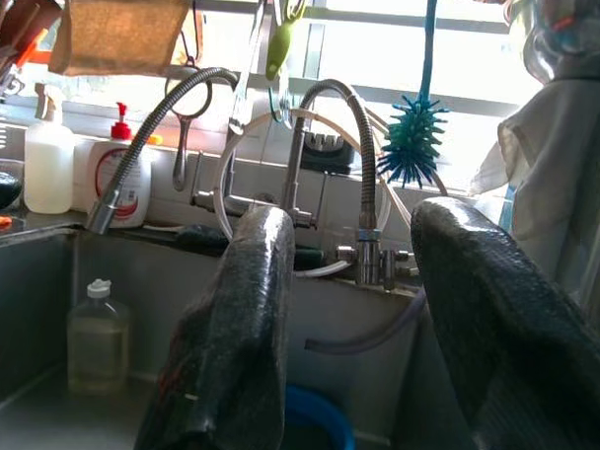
The scene depth at the spot at (54, 130) is 60.3cm.
The z-distance from the camera to the spot at (44, 38) is 62.4cm.
The actual distance between the spot at (495, 104) and the spot at (54, 130) is close to 64.7cm.
Checking the spot at (212, 166) against the spot at (253, 265), the one with less depth is the spot at (253, 265).
